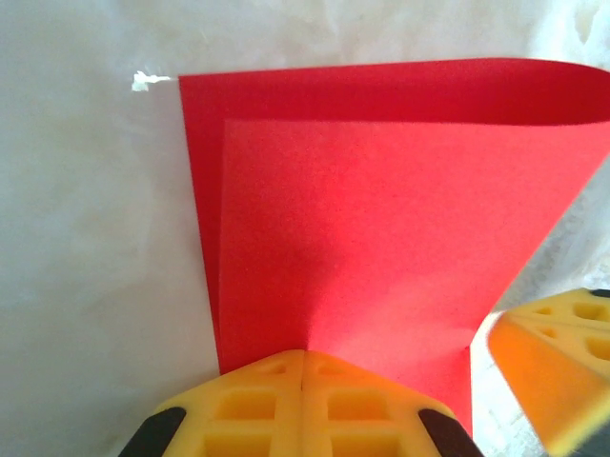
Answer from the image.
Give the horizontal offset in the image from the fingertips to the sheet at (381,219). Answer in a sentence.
The lateral offset of the sheet at (381,219) from the gripper fingertips is 1.7 centimetres to the right.
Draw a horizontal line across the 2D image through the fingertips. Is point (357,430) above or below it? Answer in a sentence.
Point (357,430) appears below the fingertips in the 2D image.
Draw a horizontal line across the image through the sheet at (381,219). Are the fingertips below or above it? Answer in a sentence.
The fingertips appear below the sheet at (381,219) in the image.
